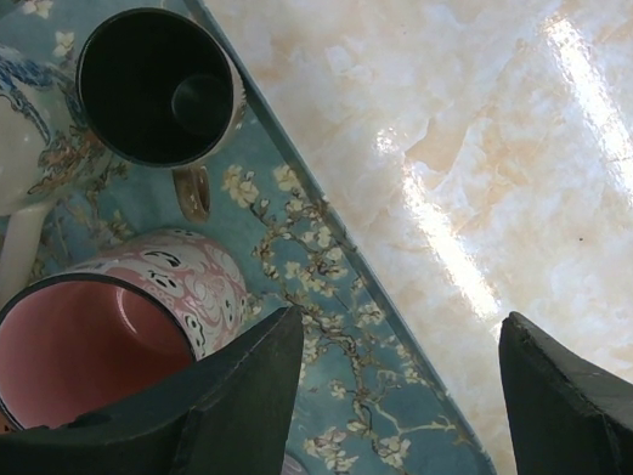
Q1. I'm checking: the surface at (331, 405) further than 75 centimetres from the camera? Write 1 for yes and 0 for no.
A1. 0

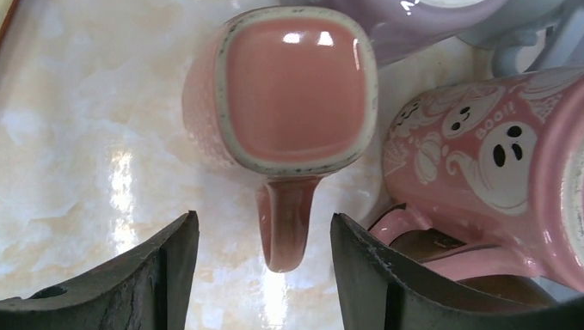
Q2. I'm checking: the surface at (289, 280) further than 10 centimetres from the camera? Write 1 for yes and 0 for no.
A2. 1

